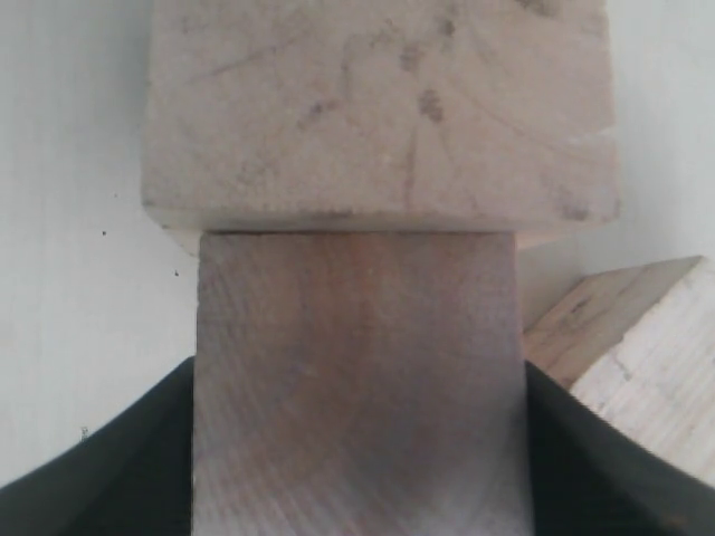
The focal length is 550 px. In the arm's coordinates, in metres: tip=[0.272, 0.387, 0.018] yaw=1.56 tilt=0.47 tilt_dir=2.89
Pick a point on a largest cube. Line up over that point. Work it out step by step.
Largest cube: pixel (381, 111)
Going straight down, the gripper lands at: (353, 391)
Gap right in the image ≈ -0.002 m
Gap up in the image ≈ 0.052 m
Image right, in the arm's axes = (cos(yaw), sin(yaw)) = (cos(1.56), sin(1.56)) = (0.011, 1.000)
Image up, in the arm's axes = (-sin(yaw), cos(yaw)) = (-1.000, 0.011)
Move = gap right × image right + gap up × image up = -0.002 × (0.011, 1.000) + 0.052 × (-1.000, 0.011) = (-0.052, -0.001) m
New position = tip + move = (0.272, 0.387) + (-0.052, -0.001) = (0.220, 0.386) m
Distance to move = √((-0.052)² + (-0.001)²) = 0.052 m
Lined up already (within 0.02 m)? 0.052 ≥ 0.02, so no
